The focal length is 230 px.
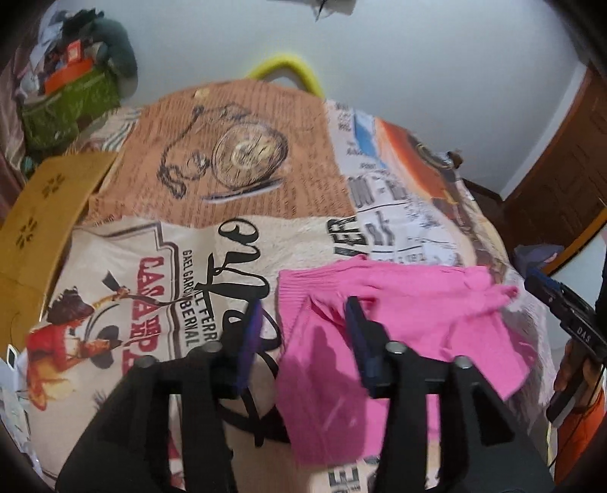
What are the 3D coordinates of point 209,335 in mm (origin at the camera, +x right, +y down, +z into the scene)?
(-84, 81, 186)

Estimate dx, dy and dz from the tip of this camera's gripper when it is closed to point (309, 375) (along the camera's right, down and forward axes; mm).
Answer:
(4, 59, 18)

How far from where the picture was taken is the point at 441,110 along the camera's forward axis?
108.5 centimetres

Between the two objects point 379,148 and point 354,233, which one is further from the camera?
point 379,148

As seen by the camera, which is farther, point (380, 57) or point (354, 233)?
point (380, 57)

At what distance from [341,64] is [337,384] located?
1.279 meters

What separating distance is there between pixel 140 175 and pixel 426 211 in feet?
1.427

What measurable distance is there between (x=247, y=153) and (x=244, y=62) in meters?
0.944

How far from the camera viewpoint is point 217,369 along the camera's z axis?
0.070 m

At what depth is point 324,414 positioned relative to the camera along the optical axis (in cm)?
12.5

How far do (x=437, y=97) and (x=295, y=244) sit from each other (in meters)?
1.406

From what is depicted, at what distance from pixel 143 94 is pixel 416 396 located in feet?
5.138

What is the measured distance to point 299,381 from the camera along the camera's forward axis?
0.477ft

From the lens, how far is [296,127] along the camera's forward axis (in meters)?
0.410

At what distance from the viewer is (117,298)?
202 millimetres

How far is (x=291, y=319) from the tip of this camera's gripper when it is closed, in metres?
0.059

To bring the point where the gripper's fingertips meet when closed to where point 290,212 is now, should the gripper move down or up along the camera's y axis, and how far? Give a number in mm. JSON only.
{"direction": "up", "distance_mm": 78}

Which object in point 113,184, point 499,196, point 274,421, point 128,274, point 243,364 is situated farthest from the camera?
point 499,196

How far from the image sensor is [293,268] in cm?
22.8

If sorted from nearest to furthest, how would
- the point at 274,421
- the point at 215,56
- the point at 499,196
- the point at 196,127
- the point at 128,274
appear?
1. the point at 274,421
2. the point at 128,274
3. the point at 196,127
4. the point at 215,56
5. the point at 499,196

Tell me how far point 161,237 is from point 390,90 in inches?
51.60

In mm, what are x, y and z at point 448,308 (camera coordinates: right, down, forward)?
(144, 63, 195)

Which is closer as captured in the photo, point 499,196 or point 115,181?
point 115,181

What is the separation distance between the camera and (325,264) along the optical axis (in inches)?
9.25

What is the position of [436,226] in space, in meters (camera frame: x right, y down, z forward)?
(0.176, -0.024, 0.276)

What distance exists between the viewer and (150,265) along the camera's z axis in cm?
24.8

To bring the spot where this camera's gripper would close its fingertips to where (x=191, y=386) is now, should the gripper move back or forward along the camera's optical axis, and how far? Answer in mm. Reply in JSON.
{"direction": "back", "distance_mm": 75}
